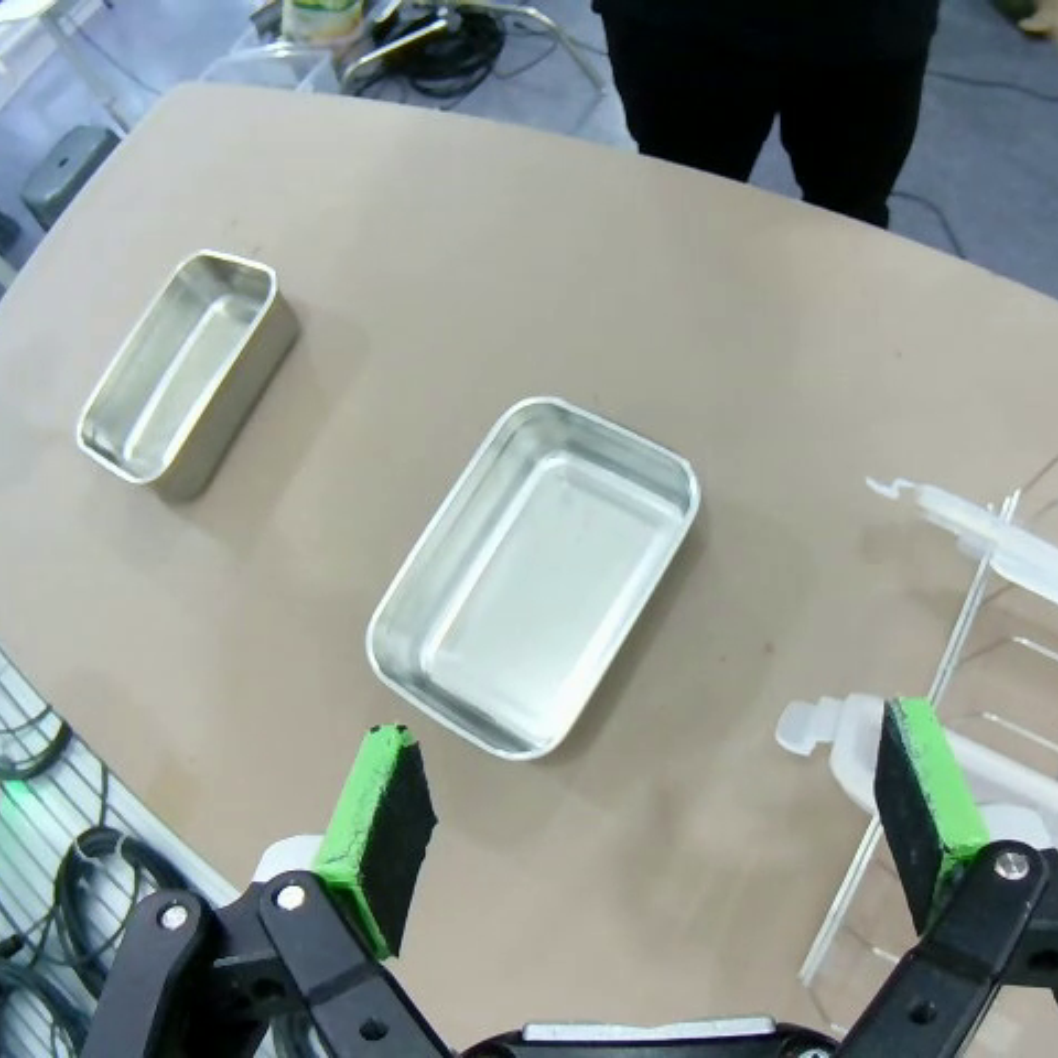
The container at (497, 629) width? Reply in plain English.
It measures about 12.6 cm.
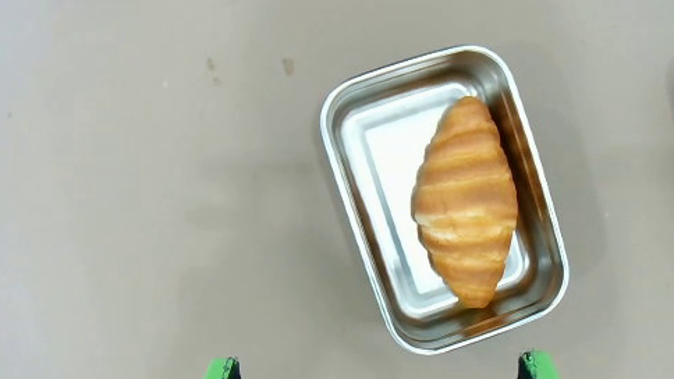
The bread at (464, 194) width? Reply in plain English.
It measures about 6.8 cm.
